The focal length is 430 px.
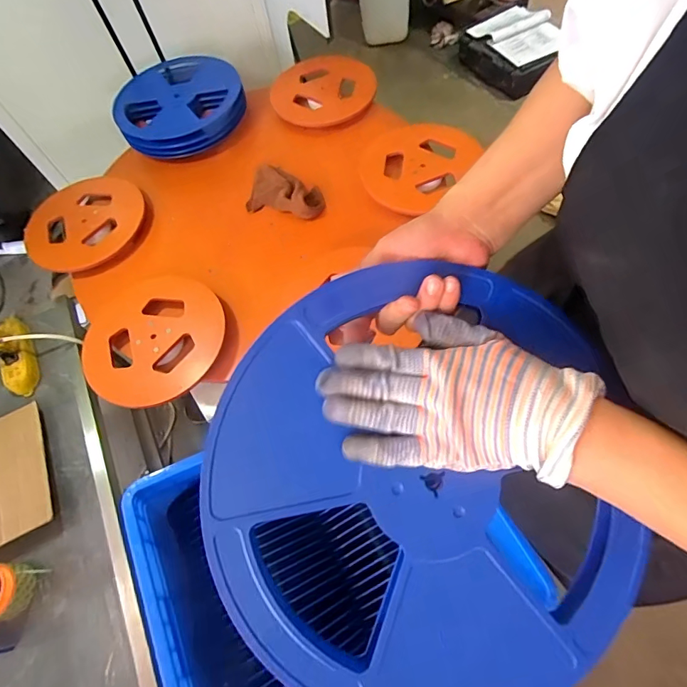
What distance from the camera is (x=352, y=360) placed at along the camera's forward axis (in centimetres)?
30.8

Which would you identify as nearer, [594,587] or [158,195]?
[594,587]

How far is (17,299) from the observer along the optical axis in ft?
5.505

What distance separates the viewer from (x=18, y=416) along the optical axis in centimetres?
84.6

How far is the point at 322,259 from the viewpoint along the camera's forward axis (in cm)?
87.7

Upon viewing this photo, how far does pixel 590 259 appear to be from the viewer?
27.1cm

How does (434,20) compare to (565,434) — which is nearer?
(565,434)

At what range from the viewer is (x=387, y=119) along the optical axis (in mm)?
1080

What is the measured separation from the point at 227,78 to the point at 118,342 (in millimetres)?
720

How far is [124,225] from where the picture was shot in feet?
3.297

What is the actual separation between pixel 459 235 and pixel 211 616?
770mm

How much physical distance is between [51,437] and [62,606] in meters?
0.304

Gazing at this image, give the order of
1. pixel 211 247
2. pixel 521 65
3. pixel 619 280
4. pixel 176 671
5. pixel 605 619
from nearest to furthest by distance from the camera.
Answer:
pixel 619 280
pixel 605 619
pixel 176 671
pixel 211 247
pixel 521 65

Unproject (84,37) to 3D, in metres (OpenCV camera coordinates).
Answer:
(-0.721, -0.852, 1.193)

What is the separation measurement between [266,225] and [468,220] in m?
0.721

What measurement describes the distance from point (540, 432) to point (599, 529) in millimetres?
136

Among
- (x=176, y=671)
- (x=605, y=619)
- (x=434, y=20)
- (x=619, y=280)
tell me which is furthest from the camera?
(x=434, y=20)

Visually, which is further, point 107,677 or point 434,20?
point 434,20

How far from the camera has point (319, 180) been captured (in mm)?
1020

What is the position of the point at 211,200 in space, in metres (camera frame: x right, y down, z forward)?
(-0.316, -0.343, 1.026)

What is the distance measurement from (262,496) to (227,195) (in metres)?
0.887

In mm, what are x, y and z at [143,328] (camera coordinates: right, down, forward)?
(-389, -28, 834)

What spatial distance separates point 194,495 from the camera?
0.802 m
